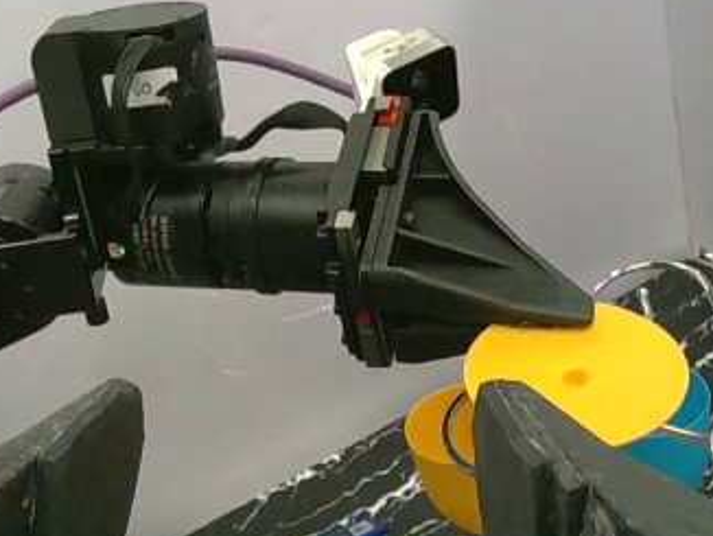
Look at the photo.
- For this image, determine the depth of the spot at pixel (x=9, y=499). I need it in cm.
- Maybe 8.9 cm.
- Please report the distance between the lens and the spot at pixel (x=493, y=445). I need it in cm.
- I'd say 13.0 cm.
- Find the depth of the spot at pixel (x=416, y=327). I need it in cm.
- I'd say 33.4 cm.
